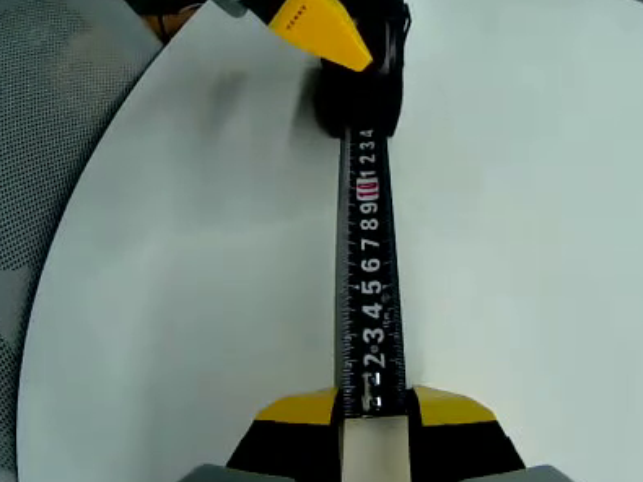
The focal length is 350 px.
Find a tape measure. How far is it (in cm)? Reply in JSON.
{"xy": [373, 381], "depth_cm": 11.6}
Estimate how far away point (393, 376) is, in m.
0.12
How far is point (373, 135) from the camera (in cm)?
17.9
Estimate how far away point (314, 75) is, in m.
0.24
